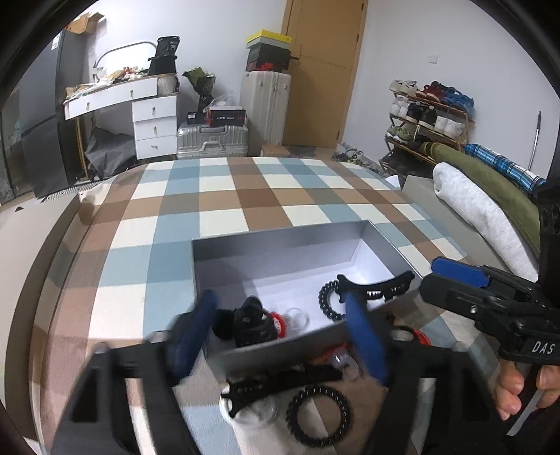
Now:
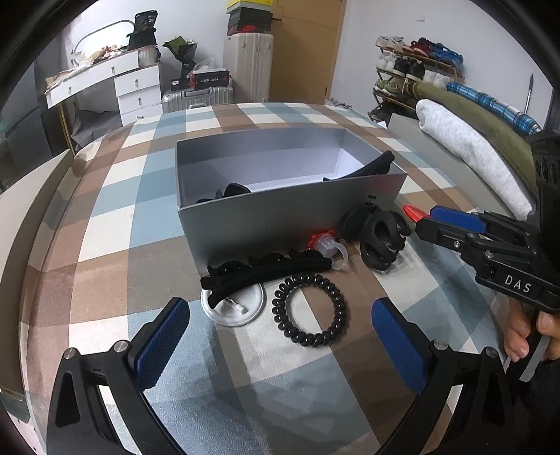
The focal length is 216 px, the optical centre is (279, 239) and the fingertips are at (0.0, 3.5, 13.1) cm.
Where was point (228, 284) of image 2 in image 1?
[247, 399]
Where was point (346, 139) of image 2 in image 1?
[366, 231]
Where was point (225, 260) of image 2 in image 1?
[243, 377]
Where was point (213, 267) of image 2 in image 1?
[232, 381]
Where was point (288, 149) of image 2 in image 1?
[306, 245]
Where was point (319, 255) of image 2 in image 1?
[331, 369]
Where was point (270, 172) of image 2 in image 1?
[287, 266]
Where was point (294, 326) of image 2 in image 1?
[304, 433]
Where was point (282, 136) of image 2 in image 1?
[300, 233]
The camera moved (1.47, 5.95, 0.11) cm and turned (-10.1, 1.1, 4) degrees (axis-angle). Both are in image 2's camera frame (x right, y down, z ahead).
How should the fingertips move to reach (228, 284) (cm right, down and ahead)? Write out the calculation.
In image 1: (247, 399)
Lens distortion: too large to triangulate
Estimated depth ≈ 13.1 cm
Right of the camera = (x − centre x) × depth / focal length = (228 − 279) × 13.1 / 216 = -3.1 cm
Down from the camera = (y − centre y) × depth / focal length = (284 − 239) × 13.1 / 216 = 2.7 cm
From the fingertips = (right, down, depth) − fingertips = (-3.1, 2.7, 13.1) − (0.0, 3.5, 13.1) = (-3.1, -0.8, 0.0) cm
Between the fingers? maybe
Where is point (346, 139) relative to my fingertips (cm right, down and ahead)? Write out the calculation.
In image 1: (366, 231)
Lens distortion: too large to triangulate
Estimated depth ≈ 21.7 cm
Right of the camera ≈ 7.5 cm
Down from the camera ≈ -11.3 cm
From the fingertips = (right, down, depth) − fingertips = (7.5, -11.3, 21.7) − (0.0, 3.5, 13.1) = (7.5, -14.8, 8.6) cm
Between the fingers? no
